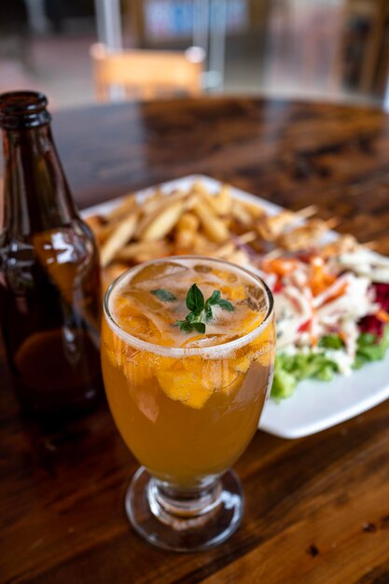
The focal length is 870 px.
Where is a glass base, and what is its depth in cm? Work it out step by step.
Location: (184, 511)
Edges: (126, 509), (243, 513)
Span in the image = sqrt((243 - 126)^2 + (513 - 509)^2) = 117 px
Actual span ≈ 6.9 cm
Depth = focal length * actual span / span in the image = 870 * 6.9 / 117 = 51.3 cm
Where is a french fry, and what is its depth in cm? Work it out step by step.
Location: (118, 239)
Edges: (101, 263), (136, 213)
Span in the image = sqrt((136 - 101)^2 + (263 - 213)^2) = 61 px
Actual span ≈ 5.1 cm
Depth = focal length * actual span / span in the image = 870 * 5.1 / 61 = 72.7 cm
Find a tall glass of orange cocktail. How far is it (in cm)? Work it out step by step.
Location: (186, 391)
Edges: (183, 548), (188, 257)
Span in the image = sqrt((188 - 183)^2 + (548 - 257)^2) = 291 px
Actual span ≈ 15.6 cm
Depth = focal length * actual span / span in the image = 870 * 15.6 / 291 = 46.6 cm
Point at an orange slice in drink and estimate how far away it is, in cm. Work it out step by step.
Location: (185, 387)
Edges: (157, 375), (208, 397)
Span in the image = sqrt((208 - 157)^2 + (397 - 375)^2) = 56 px
Actual span ≈ 2.8 cm
Depth = focal length * actual span / span in the image = 870 * 2.8 / 56 = 43.5 cm
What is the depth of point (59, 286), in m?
0.549
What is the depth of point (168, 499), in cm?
52.0
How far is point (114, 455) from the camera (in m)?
0.545
